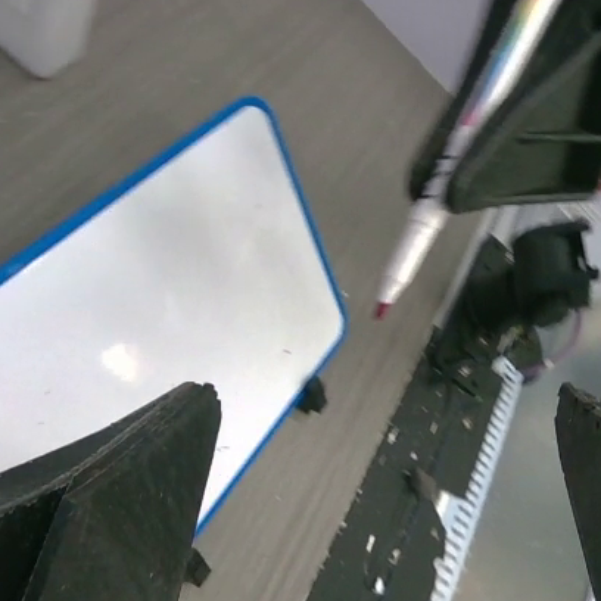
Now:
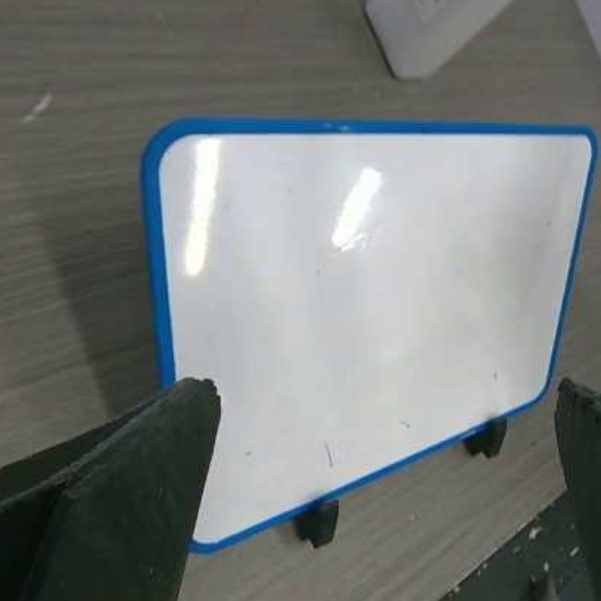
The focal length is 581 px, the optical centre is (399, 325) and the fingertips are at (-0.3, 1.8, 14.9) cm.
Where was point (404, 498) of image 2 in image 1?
[263, 487]
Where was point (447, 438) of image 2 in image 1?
[278, 417]
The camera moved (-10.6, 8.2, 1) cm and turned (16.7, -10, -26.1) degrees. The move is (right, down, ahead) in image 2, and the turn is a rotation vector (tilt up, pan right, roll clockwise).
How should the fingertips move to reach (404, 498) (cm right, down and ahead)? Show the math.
Match in image 1: (263, 487)
Lens distortion: small
Corrected for the turn = (263, 487) rotated by (-16.7, 10, 26.1) degrees = (253, 611)
Disparity in x = 253 - 404 = -151 px
Pixels from centre = 253 - 399 = -146 px
Depth = (focal length * move right - pixels from centre * move ahead) / disparity = (581 * (-10.6) - (-146) * 1) / (-151) = (-6158.6 - (-146)) / (-151) = -6012.6 / (-151) = 39.8 cm
Right of the camera = (x - centre x) * depth / focal length = (404 - 399) * 39.8 / 581 = 0.3 cm
Down from the camera = (y - centre y) * depth / focal length = (498 - 325) * 39.8 / 581 = 11.9 cm
From the fingertips = (right, down, depth) - fingertips = (0.3, 11.9, 39.8) - (-0.3, 1.8, 14.9) = (0.6, 10.1, 24.9) cm
Would the fingertips close on that exact spot? no
